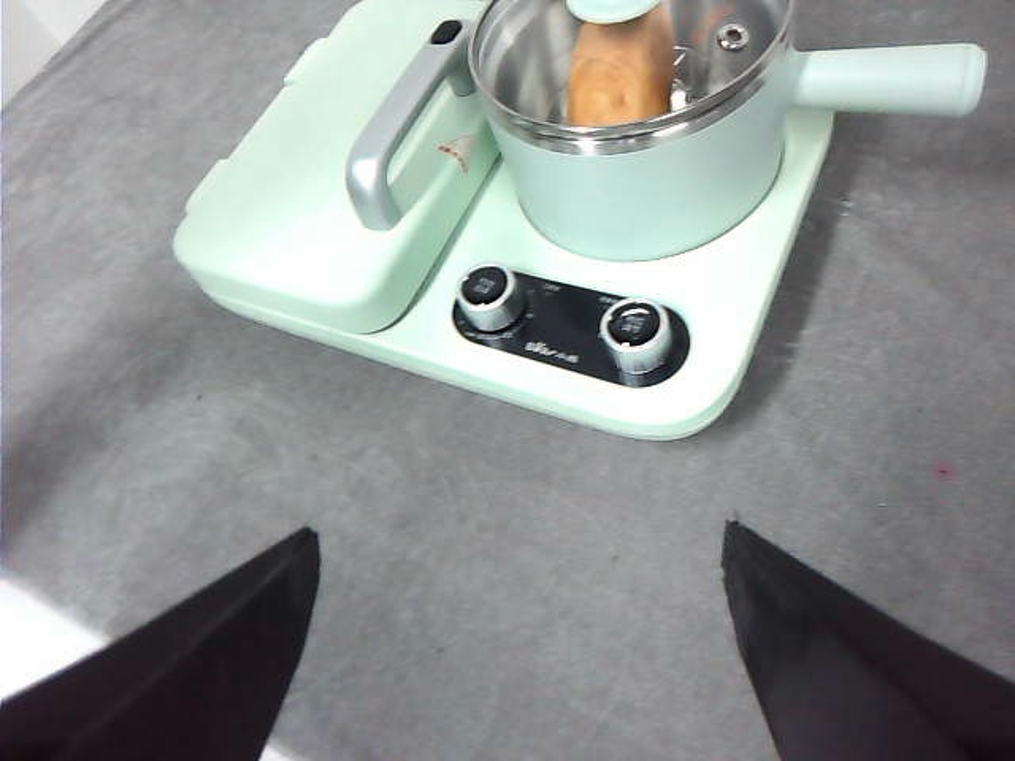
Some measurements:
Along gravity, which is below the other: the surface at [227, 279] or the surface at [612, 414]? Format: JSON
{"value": "surface at [612, 414]"}
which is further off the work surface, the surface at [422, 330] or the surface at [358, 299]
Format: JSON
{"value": "surface at [358, 299]"}
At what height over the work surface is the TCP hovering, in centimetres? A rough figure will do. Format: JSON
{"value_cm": 25}
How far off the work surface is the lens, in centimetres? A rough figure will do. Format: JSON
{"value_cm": 37}
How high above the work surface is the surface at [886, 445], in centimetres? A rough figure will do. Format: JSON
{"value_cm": 0}
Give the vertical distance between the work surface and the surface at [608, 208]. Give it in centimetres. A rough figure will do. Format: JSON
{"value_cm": 10}
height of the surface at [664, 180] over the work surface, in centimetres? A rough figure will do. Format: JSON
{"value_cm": 11}
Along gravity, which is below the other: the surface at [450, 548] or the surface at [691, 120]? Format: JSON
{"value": "surface at [450, 548]"}
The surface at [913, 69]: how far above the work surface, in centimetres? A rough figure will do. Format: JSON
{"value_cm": 12}
